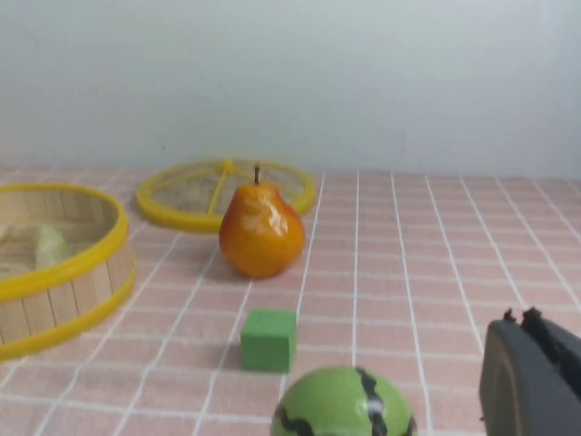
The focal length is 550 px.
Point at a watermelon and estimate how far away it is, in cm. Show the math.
Position in the image: (343, 401)
Endpoints: (280, 401), (405, 401)
Apparent size = 405 − 280 = 125 px
Actual size ≈ 6.3 cm
Depth = focal length × actual size / apparent size = 550 × 6.3 / 125 = 27.7 cm
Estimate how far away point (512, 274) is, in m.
0.517
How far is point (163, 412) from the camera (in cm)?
36.5
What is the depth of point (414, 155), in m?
0.747
